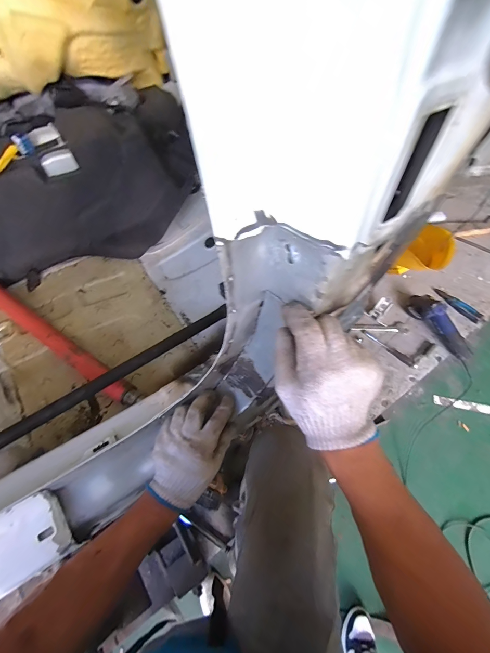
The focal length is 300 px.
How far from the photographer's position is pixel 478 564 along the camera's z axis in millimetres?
1191

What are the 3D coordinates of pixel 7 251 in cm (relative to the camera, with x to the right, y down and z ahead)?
(-59.8, -18.8, 74.2)

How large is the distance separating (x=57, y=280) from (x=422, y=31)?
33.78 inches

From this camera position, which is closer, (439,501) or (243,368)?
(243,368)

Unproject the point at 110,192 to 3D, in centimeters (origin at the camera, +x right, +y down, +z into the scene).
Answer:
(-34.6, -34.5, 76.1)

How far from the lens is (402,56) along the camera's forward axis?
13.3 cm

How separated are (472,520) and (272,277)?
159.6 centimetres

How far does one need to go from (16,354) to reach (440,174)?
0.82 m

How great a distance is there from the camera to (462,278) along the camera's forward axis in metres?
1.31

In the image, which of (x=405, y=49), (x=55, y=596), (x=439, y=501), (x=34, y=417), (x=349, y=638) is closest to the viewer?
(x=405, y=49)

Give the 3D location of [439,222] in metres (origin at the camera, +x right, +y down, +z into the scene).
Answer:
(1.006, -0.539, 1.526)

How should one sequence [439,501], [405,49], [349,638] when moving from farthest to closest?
[439,501] → [349,638] → [405,49]

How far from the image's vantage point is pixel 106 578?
13.50 inches

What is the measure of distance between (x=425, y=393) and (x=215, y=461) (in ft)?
5.03

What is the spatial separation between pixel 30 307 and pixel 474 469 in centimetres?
182.8

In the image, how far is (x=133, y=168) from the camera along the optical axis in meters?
0.76

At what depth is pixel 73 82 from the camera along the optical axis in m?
0.85

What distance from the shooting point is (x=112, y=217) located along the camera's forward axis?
781mm

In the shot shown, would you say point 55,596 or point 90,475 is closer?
point 55,596

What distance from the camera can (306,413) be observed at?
0.28 m

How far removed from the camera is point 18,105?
81.2 centimetres

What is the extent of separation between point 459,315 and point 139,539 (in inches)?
52.71

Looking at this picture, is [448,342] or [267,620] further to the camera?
[448,342]
